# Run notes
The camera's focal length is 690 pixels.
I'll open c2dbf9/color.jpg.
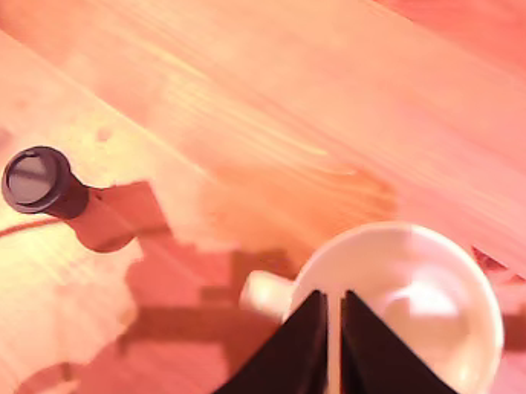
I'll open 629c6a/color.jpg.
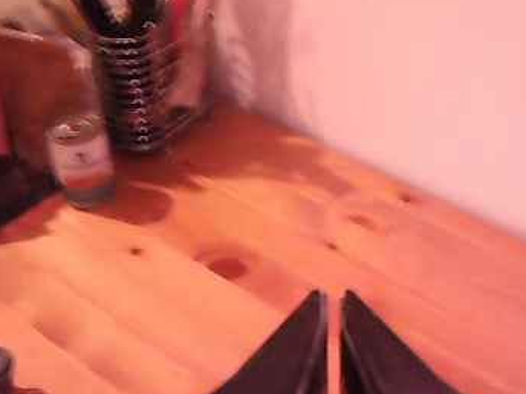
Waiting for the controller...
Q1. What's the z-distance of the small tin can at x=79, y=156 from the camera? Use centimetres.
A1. ~66.7 cm

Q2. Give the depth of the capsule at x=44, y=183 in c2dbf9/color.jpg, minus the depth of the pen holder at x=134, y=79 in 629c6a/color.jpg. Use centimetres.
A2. -36.8 cm

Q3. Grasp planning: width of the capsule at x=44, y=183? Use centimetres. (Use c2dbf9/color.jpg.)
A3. ~4.5 cm

